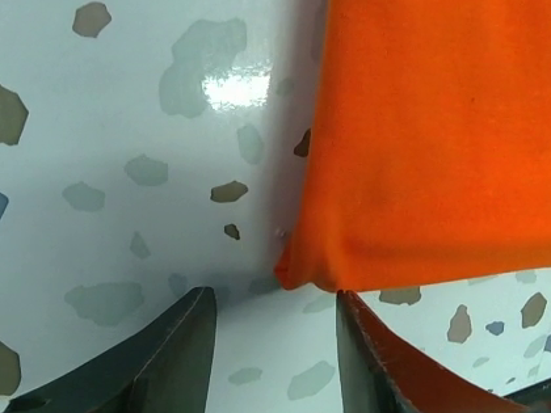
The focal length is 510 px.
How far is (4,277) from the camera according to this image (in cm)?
12.9

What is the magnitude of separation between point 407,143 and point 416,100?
1.3cm

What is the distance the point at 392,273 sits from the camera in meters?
0.166

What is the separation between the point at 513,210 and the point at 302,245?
72 millimetres

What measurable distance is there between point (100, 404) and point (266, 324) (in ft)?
0.326

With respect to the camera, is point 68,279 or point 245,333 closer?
point 68,279

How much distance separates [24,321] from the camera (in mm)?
136

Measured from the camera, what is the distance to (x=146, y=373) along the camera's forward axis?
8.6 centimetres

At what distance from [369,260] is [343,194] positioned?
0.026 metres

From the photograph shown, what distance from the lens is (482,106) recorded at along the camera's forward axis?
0.481ft

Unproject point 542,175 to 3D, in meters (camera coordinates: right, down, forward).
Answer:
(0.087, -0.010, 0.162)

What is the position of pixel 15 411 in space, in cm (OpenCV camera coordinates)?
(-3.4, 2.7, 6.8)

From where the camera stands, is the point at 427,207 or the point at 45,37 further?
the point at 427,207

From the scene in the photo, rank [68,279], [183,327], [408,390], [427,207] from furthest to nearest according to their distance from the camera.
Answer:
[427,207]
[68,279]
[183,327]
[408,390]

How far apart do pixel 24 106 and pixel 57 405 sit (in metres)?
0.072

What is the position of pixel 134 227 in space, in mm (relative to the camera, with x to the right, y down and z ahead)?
(-37, 6, 136)

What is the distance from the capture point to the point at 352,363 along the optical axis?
0.102 metres

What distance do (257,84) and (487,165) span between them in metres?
0.077

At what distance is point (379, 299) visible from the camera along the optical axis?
17.9 centimetres

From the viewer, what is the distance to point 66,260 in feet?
0.437

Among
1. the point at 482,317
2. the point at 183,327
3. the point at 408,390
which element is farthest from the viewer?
the point at 482,317

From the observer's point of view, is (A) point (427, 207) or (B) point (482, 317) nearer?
(A) point (427, 207)

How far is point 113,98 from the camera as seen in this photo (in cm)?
12.1
